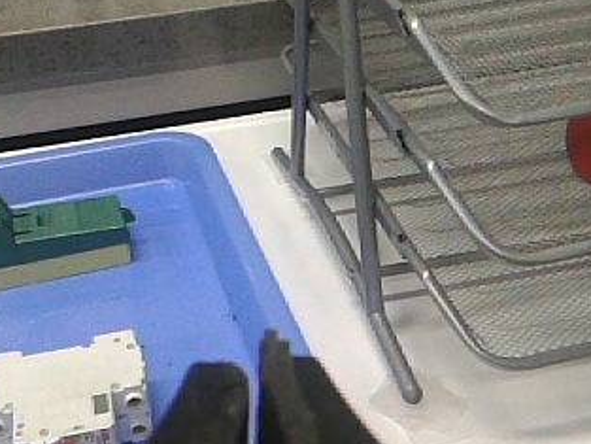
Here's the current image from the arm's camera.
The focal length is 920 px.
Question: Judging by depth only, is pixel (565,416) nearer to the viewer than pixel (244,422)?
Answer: no

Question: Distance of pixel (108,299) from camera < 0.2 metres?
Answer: no

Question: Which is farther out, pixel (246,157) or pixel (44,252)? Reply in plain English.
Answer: Pixel (246,157), it's more distant.

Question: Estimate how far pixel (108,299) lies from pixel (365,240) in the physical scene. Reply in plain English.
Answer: roughly 0.163 metres

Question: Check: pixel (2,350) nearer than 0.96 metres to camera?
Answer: yes

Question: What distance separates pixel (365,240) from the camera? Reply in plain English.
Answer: About 0.483 metres from the camera.

